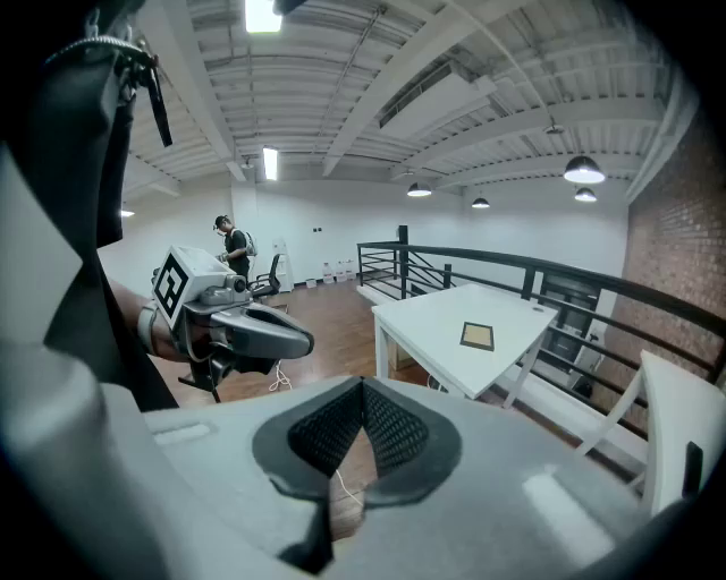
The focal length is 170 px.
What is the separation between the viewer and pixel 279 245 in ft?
11.251

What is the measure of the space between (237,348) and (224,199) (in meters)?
4.333

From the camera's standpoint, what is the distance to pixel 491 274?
14.120ft

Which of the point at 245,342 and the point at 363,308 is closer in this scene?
the point at 245,342

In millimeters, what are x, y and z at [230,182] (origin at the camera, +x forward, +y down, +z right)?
(2715, -2260, -2828)

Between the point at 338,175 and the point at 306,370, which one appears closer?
the point at 306,370

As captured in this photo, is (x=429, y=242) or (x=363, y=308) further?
(x=429, y=242)

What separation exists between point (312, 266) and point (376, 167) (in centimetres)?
304.9

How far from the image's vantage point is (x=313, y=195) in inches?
139.86

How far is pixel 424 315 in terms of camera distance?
70.7 centimetres

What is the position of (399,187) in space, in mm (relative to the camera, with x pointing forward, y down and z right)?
(4229, -2802, 965)

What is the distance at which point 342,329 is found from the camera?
2.123m

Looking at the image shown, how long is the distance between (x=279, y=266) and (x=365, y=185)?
9.419ft

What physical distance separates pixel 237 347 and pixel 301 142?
3547mm

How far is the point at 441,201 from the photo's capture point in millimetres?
4781

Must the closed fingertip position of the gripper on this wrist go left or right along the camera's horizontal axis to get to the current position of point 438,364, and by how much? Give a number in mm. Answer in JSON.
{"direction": "right", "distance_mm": 210}

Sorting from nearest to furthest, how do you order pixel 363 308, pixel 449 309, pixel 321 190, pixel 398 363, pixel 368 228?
1. pixel 449 309
2. pixel 398 363
3. pixel 363 308
4. pixel 321 190
5. pixel 368 228

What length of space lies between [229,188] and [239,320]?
14.255 feet

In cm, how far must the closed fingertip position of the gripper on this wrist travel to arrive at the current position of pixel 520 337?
67.9

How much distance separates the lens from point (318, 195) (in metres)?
3.589

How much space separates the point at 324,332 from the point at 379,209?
11.457ft

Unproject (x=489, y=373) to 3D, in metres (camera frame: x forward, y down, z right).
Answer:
(0.360, 0.218, 0.324)

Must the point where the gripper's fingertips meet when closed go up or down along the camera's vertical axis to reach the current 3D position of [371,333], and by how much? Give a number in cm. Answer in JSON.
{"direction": "down", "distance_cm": 47.3}

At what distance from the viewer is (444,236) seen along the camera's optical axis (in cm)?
503.6

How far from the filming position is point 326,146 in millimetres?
2603

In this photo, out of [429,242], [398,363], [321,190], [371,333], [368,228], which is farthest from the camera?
[429,242]

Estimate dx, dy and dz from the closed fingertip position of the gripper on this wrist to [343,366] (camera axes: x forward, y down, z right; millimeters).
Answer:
(1391, 662, -192)
